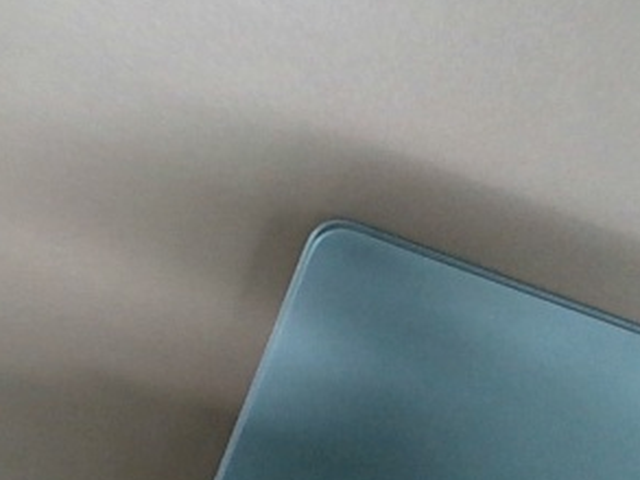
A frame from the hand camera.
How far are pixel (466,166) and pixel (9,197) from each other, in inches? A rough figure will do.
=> That's roughly 5 in.
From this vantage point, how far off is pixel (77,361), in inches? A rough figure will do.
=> The camera is 10 in from pixel (77,361).
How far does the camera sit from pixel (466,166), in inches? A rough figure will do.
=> Roughly 10 in from the viewpoint.
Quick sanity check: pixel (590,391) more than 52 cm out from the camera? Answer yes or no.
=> no
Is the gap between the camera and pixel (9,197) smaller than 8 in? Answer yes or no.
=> no
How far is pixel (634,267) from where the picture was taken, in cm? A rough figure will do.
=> About 27 cm from the camera.
